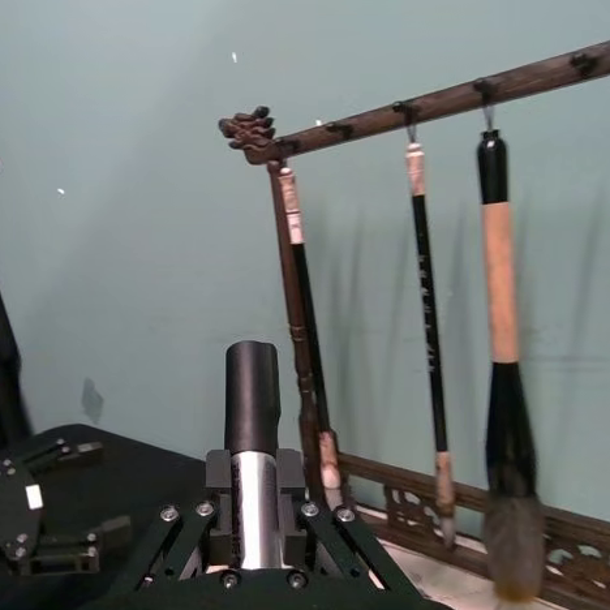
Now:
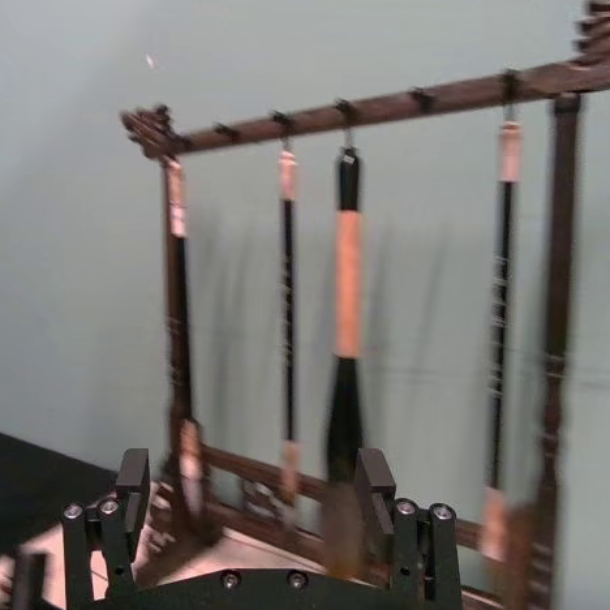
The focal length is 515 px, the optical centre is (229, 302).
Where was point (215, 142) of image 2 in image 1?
[325, 140]
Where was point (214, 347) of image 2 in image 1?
[333, 343]
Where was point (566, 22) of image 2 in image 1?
out of view
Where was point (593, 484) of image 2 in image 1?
out of view
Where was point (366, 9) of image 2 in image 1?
out of view
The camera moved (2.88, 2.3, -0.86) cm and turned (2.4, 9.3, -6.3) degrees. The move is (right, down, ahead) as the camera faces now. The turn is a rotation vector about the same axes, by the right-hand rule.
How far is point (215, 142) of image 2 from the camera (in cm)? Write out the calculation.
Same point in image 1: (325, 140)
Lens distortion: small
Corrected for the turn = (325, 140) rotated by (-2.4, -9.3, 6.3) degrees = (255, 173)
Shift in x = 255 - 215 = 40 px
Pixels from centre = 255 - 229 = 26 px
Depth = (focal length * move right - pixels from centre * move ahead) / shift = (515 * 2.88 - 26 * (-0.86)) / 40 = (1483.2 - (-22.36)) / 40 = 1505.56 / 40 = 37.6 cm
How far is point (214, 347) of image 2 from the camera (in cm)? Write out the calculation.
Same point in image 1: (333, 343)
Lens distortion: small
Corrected for the turn = (333, 343) rotated by (-2.4, -9.3, 6.3) degrees = (242, 370)
Shift in x = 242 - 214 = 28 px
Pixels from centre = 242 - 229 = 13 px
Depth = (focal length * move right - pixels from centre * move ahead) / shift = (515 * 2.88 - 13 * (-0.86)) / 28 = (1483.2 - (-11.18)) / 28 = 1494.38 / 28 = 53.4 cm
